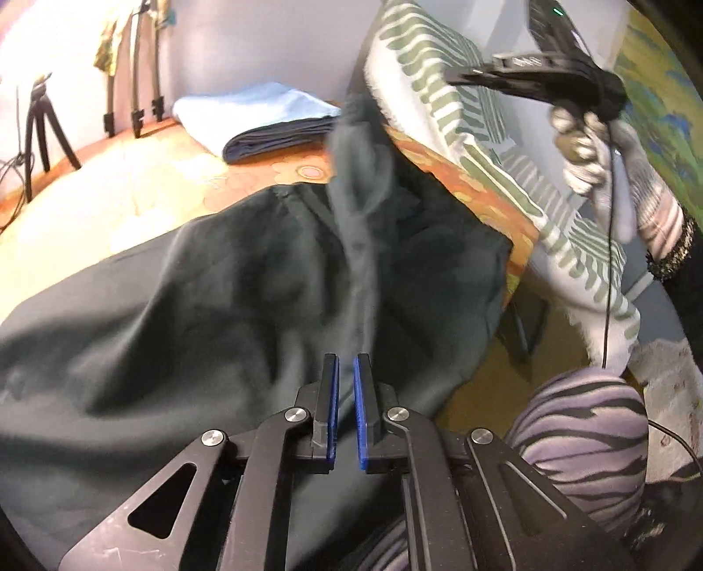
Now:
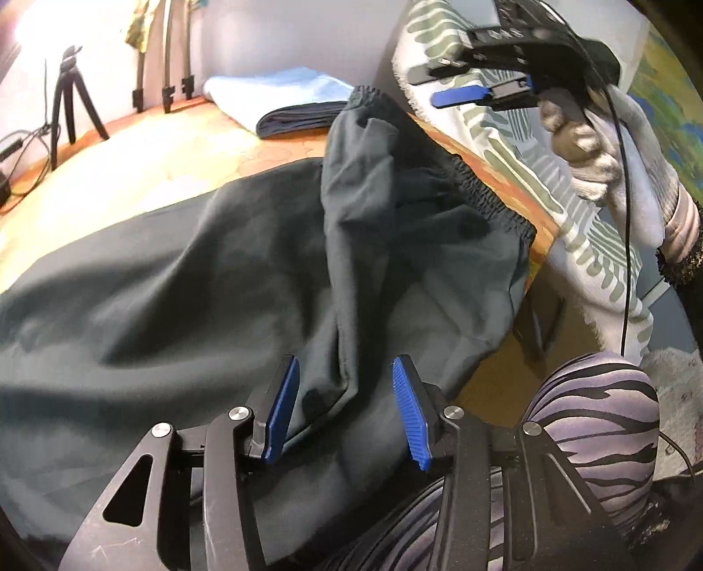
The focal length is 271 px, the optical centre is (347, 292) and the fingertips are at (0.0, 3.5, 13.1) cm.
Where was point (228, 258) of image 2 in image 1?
[190, 310]
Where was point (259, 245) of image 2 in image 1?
[220, 293]
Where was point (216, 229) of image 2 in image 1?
[177, 279]
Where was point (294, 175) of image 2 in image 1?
[257, 209]
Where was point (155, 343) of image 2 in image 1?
[132, 394]
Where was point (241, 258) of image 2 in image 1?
[204, 308]
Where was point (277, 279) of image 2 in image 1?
[240, 327]
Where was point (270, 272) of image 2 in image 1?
[232, 321]
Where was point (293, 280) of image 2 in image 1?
[256, 327]
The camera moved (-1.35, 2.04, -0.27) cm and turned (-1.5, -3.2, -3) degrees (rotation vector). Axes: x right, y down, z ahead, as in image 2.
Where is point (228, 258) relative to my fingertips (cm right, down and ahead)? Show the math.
Same point in image 1: (190, 310)
Lens distortion: large, but it has little effect on this depth
Corrected for the turn = (190, 310) rotated by (1.5, 3.2, 3) degrees = (209, 295)
Disparity in y = 295 − 258 = 37 px
Pixels from centre = 295 − 292 = 3 px
Depth = (focal length × move down − pixels from centre × move ahead) / disparity = (271 × 2.04 − 3 × (-0.27)) / 37 = (552.84 − (-0.81)) / 37 = 553.65 / 37 = 15.0 cm
Right of the camera ≈ -7.1 cm
Down from the camera ≈ -2.0 cm
Offset = (right, down, depth) − fingertips = (-7.1, -2.0, 15.0) − (0.0, 3.5, 13.1) = (-7.1, -5.5, 1.9) cm
Would closing now pinch that exact spot? no
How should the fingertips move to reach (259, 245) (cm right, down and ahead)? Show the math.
Same point in image 1: (220, 293)
Lens distortion: small
Corrected for the turn = (220, 293) rotated by (1.5, 3.2, 3) degrees = (238, 280)
Disparity in y = 280 − 245 = 35 px
Pixels from centre = 280 − 292 = -12 px
Depth = (focal length × move down − pixels from centre × move ahead) / disparity = (271 × 2.04 − (-12) × (-0.27)) / 35 = (552.84 − 3.24) / 35 = 549.6 / 35 = 15.7 cm
Right of the camera ≈ -5.4 cm
Down from the camera ≈ -2.8 cm
Offset = (right, down, depth) − fingertips = (-5.4, -2.8, 15.7) − (0.0, 3.5, 13.1) = (-5.4, -6.3, 2.6) cm
Would closing now pinch that exact spot? no
